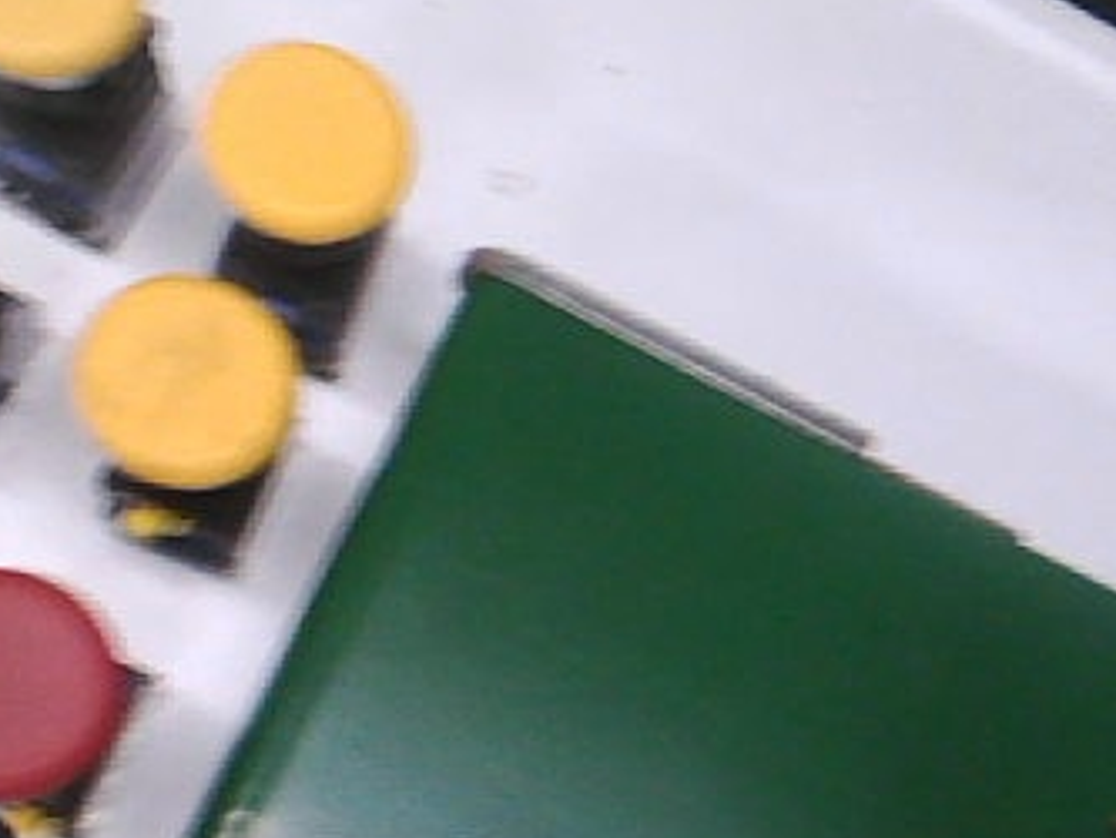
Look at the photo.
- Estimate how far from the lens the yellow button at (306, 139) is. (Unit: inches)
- From the viewpoint of this photo, the yellow button at (306, 139) is 11.6in away.
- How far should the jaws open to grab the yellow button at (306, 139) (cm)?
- The width across the yellow button at (306, 139) works out to 3.7cm.
